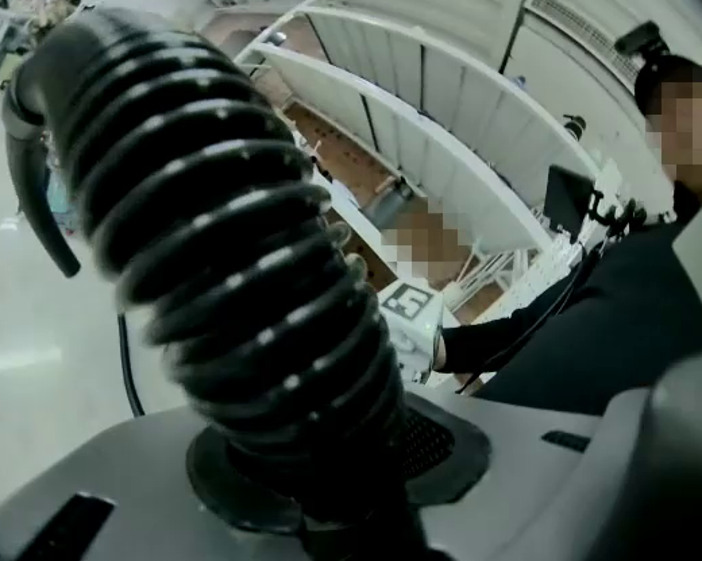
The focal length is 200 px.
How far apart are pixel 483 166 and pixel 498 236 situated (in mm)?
371

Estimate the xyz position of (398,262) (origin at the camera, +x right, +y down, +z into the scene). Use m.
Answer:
(0.158, -0.060, 0.665)

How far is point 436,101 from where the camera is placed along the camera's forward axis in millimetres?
953

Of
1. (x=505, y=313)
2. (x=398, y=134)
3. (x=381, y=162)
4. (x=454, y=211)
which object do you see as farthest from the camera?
(x=381, y=162)

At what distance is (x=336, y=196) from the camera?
70.3cm

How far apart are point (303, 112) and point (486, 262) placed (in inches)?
71.40

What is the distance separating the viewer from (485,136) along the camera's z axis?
900 mm

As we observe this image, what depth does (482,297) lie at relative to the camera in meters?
1.177

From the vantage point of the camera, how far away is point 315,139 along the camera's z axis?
1.405 meters

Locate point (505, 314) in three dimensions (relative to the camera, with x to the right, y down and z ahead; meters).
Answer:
(0.505, 0.111, 0.580)

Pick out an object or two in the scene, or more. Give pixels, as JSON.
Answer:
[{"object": "hose", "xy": [228, 247]}]

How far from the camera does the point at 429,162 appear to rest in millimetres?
853

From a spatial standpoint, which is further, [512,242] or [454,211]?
[454,211]

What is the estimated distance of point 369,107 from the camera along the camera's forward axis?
820 millimetres

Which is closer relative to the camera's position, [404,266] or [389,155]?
[404,266]

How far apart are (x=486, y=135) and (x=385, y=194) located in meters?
0.797

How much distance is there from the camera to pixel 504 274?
108.4 centimetres

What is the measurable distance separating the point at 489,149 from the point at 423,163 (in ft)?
1.592
